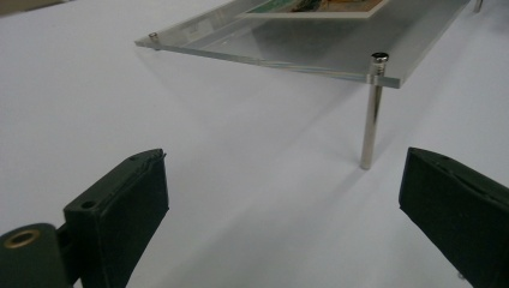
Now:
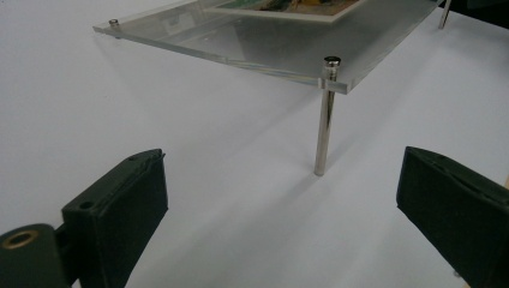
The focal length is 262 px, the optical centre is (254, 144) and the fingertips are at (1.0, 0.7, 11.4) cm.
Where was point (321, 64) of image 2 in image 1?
[368, 61]
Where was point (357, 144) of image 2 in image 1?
[401, 136]
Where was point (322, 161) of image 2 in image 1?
[368, 155]
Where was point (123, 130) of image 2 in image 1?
[172, 133]
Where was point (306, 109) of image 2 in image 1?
[347, 105]
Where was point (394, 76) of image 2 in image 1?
[431, 65]
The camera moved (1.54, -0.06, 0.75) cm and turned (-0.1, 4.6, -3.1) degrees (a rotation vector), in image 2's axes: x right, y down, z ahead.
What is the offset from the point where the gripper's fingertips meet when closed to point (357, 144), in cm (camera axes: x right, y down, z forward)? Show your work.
In image 1: (401, 136)
Lens distortion: small
Corrected for the turn = (401, 136) rotated by (0.1, -4.6, 3.1) degrees = (375, 143)
Parallax in x = 375 - 357 = 18 px
Pixels from centre = 375 - 254 = 121 px
Depth = (focal length * move right - pixels from centre * move ahead) / parallax = (262 * 1.54 - 121 * 0.75) / 18 = (403.48 - 90.75) / 18 = 312.73 / 18 = 17.4 cm
Right of the camera = (x - centre x) * depth / focal length = (357 - 254) * 17.4 / 262 = 6.8 cm
Down from the camera = (y - centre y) * depth / focal length = (144 - 144) * 17.4 / 262 = 0.0 cm
Offset = (right, down, depth) - fingertips = (6.8, 0.0, 17.4) - (1.0, 0.7, 11.4) = (5.8, -0.7, 6.0) cm
Between the fingers? no
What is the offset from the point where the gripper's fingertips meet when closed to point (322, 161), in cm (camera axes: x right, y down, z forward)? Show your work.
In image 1: (368, 155)
Lens distortion: small
Corrected for the turn = (368, 155) rotated by (0.1, -4.6, 3.1) degrees = (343, 160)
Parallax in x = 343 - 322 = 21 px
Pixels from centre = 343 - 254 = 89 px
Depth = (focal length * move right - pixels from centre * move ahead) / parallax = (262 * 1.54 - 89 * 0.75) / 21 = (403.48 - 66.75) / 21 = 336.73 / 21 = 16.0 cm
Right of the camera = (x - centre x) * depth / focal length = (322 - 254) * 16.0 / 262 = 4.2 cm
Down from the camera = (y - centre y) * depth / focal length = (161 - 144) * 16.0 / 262 = 1.0 cm
Offset = (right, down, depth) - fingertips = (4.2, 1.0, 16.0) - (1.0, 0.7, 11.4) = (3.2, 0.3, 4.6) cm
Between the fingers? no
